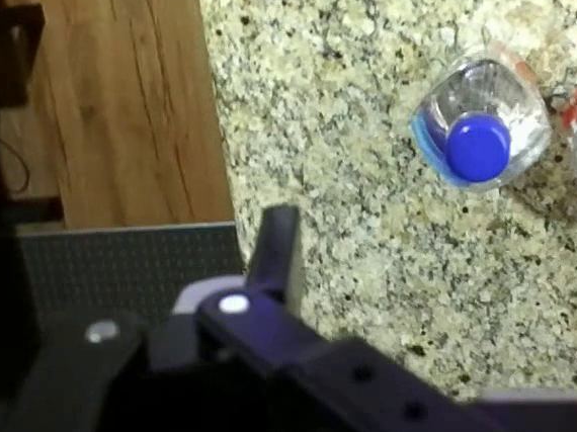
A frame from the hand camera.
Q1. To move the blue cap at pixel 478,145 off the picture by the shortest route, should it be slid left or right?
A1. right

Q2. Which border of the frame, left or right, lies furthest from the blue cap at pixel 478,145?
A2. left

